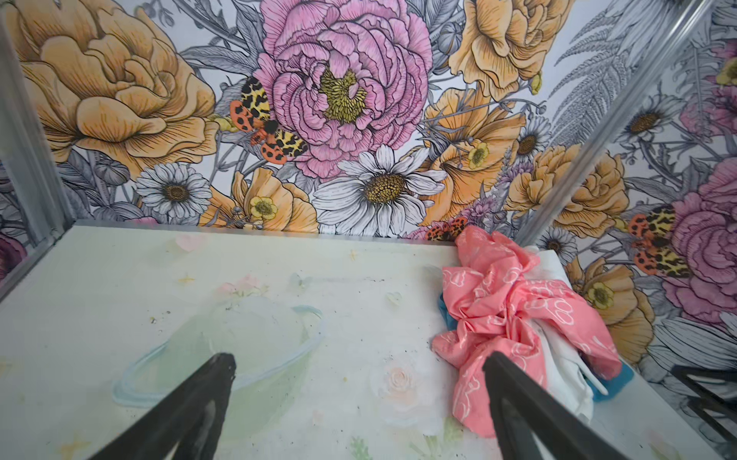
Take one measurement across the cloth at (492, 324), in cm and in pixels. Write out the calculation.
Physical span ~ 23.7 cm
Endpoints: (436, 353), (569, 287)
Span in the image = sqrt((569 - 436)**2 + (353 - 287)**2) = 148 px
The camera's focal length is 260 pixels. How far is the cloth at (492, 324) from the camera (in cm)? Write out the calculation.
Distance from the camera = focal length * physical span / span in the image = 260 * 23.7 / 148 = 41.6 cm
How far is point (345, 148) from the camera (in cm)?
55.7
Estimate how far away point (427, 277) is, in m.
0.615
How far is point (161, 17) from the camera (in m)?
0.379
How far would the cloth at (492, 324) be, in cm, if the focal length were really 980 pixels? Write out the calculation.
Distance from the camera = focal length * physical span / span in the image = 980 * 23.7 / 148 = 156.9 cm
